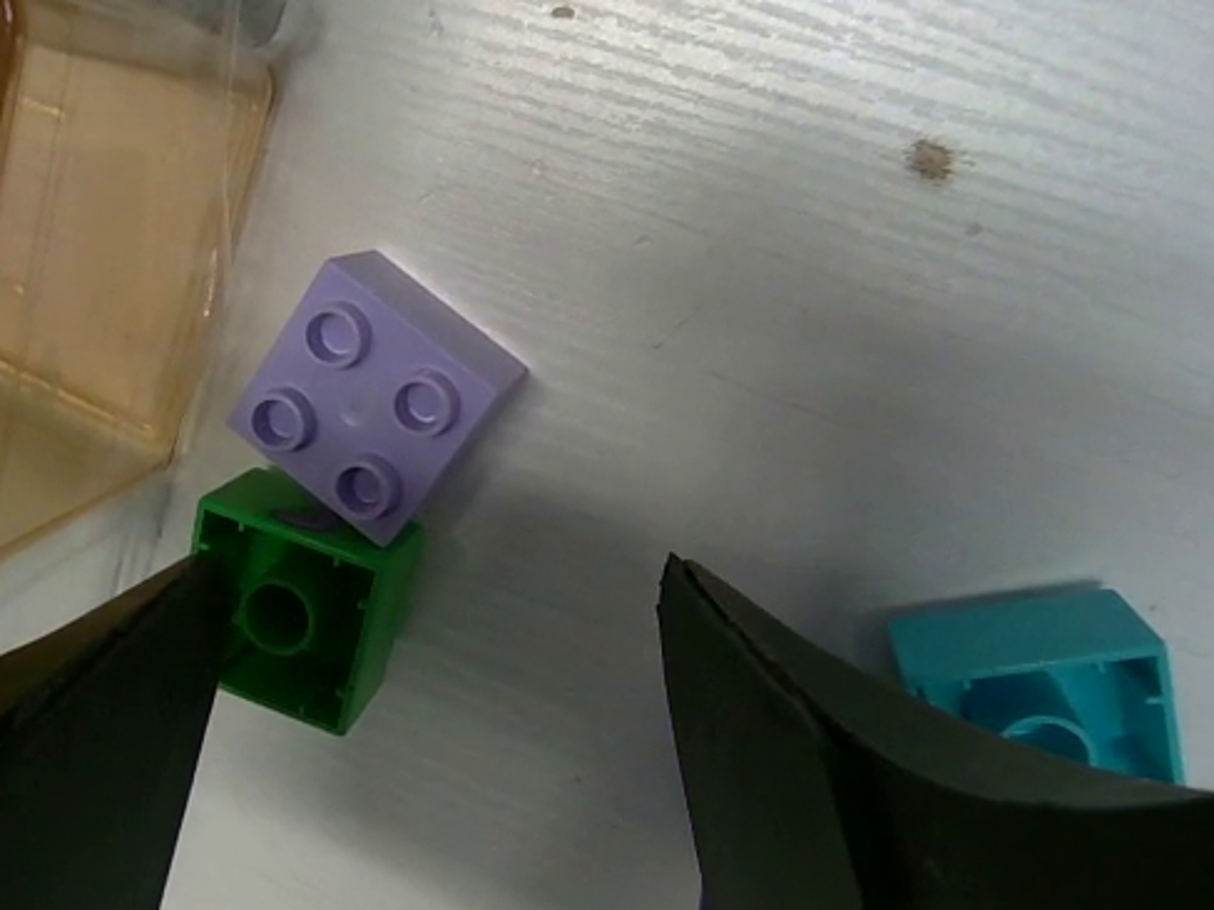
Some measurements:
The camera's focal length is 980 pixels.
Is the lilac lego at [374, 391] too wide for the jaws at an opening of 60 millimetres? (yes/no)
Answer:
No
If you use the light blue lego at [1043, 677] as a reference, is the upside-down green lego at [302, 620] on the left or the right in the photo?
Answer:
Left
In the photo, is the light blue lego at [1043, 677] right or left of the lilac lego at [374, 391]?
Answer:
Right
